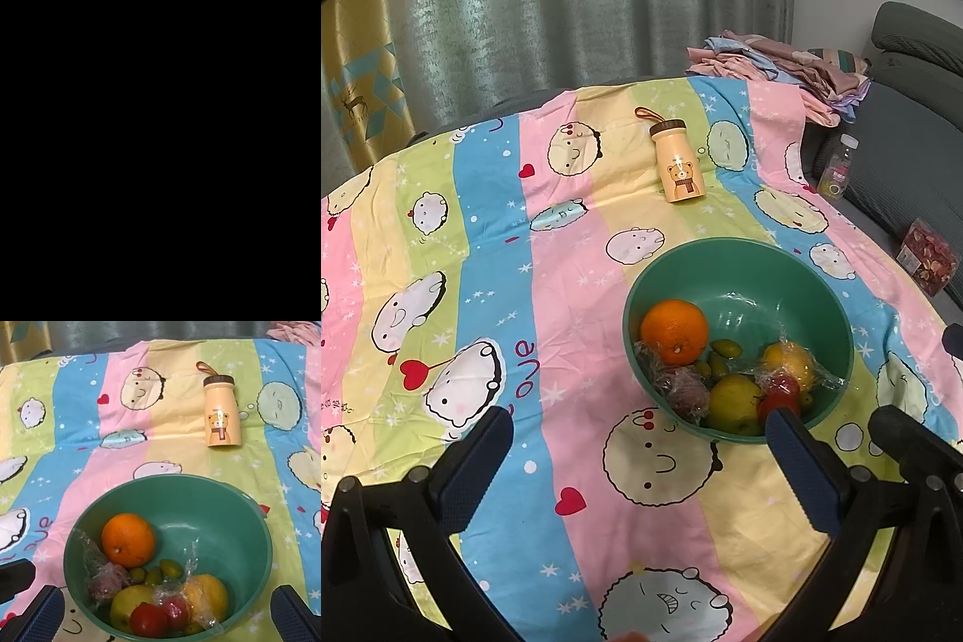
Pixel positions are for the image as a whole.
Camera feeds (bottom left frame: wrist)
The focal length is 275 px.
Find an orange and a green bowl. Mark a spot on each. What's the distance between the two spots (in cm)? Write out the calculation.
Orange: pixel (128, 539), depth ≈ 30.3 cm
Green bowl: pixel (229, 501), depth ≈ 31.6 cm
Gap across the image ≈ 12.4 cm
Depth gap = 31.6 − 30.3 = 1.3 cm
Straight-line distance = √(gap across the image² + depth gap²) = √(12.4² + 1.3²) = 12.5 cm
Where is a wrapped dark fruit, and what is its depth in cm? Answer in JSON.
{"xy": [107, 585], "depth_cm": 26.9}
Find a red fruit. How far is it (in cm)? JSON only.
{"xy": [149, 620], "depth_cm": 21.3}
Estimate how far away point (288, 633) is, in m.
0.090
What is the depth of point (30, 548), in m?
0.366
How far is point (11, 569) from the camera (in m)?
0.125
